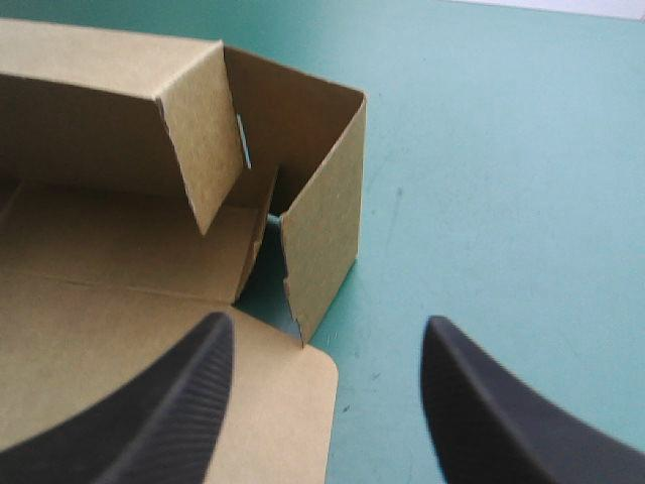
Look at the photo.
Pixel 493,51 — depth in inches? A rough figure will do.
25 inches.
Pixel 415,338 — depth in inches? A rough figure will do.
16 inches.
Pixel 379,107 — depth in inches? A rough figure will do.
22 inches.
